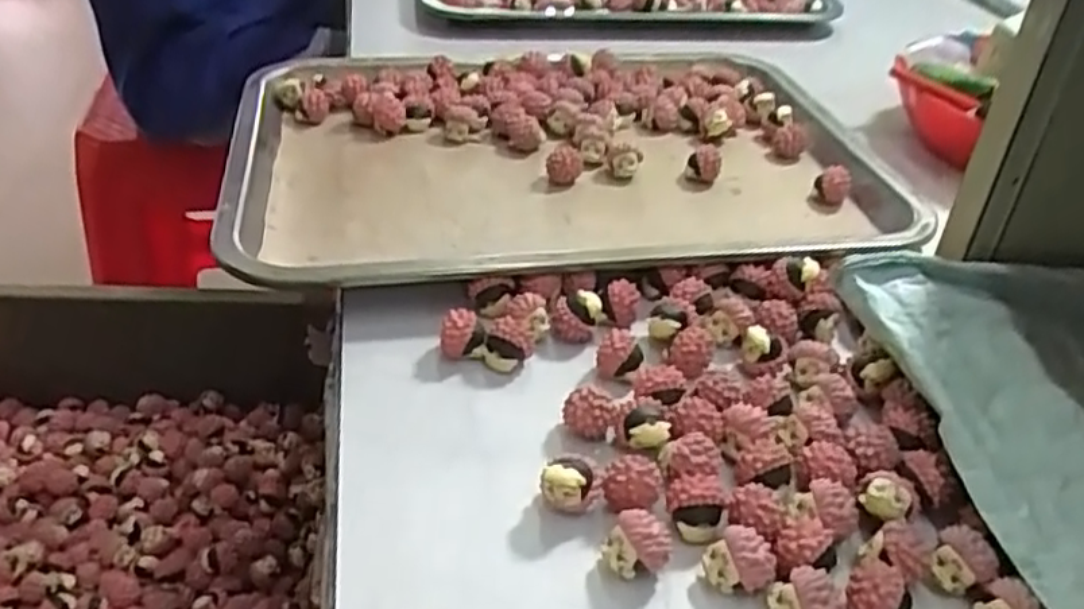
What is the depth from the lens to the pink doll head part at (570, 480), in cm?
30.1
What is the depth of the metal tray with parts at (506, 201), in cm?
51.2
